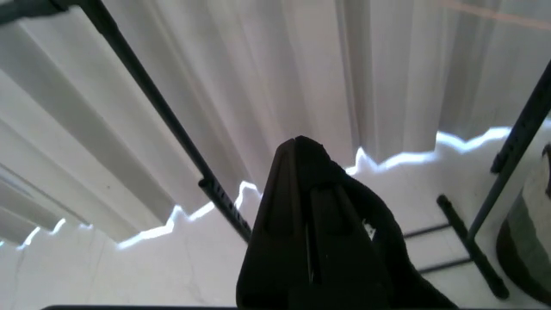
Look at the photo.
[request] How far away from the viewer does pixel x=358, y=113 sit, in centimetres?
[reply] It's about 111.8 centimetres away.
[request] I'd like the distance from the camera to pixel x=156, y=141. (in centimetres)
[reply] About 106.4 centimetres from the camera.
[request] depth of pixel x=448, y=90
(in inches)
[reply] The depth is 43.2 inches.
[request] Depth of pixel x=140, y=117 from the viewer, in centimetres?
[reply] 97.9 centimetres.
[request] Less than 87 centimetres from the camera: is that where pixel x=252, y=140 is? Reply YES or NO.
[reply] NO
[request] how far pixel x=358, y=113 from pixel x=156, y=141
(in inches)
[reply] It's about 31.3 inches.
